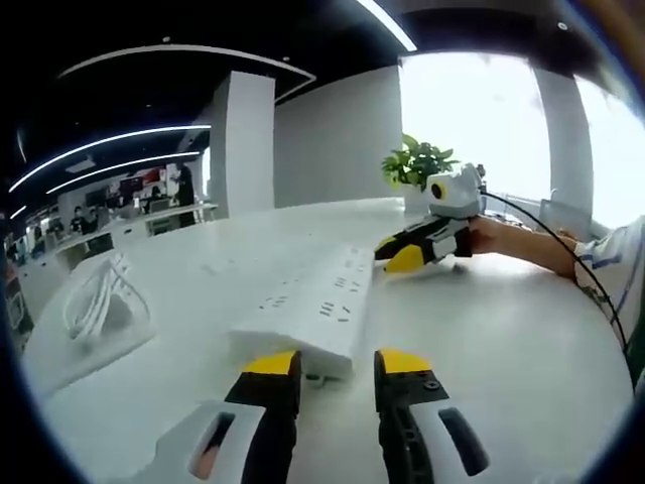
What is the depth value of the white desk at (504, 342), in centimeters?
13 centimeters or so.
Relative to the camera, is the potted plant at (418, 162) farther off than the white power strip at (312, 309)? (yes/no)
Yes
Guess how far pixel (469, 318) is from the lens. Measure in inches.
Around 7 inches.
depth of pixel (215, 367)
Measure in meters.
It's about 0.12 meters away.
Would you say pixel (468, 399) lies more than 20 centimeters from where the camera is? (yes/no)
No
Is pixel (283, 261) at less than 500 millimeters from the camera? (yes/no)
Yes
